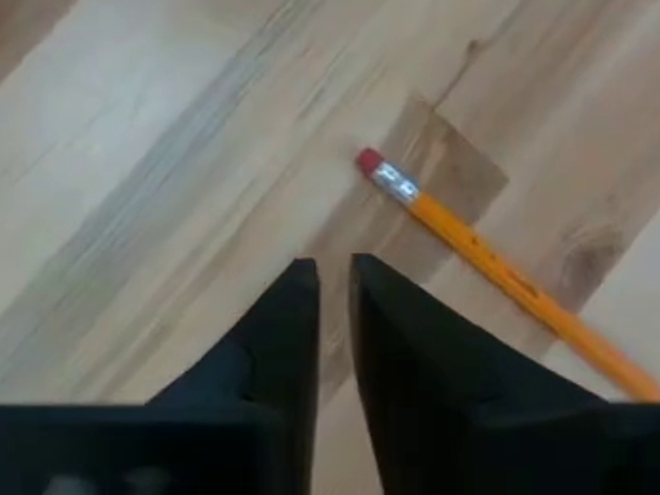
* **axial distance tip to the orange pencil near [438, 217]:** 7 centimeters
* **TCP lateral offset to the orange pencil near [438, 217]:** right by 4 centimeters
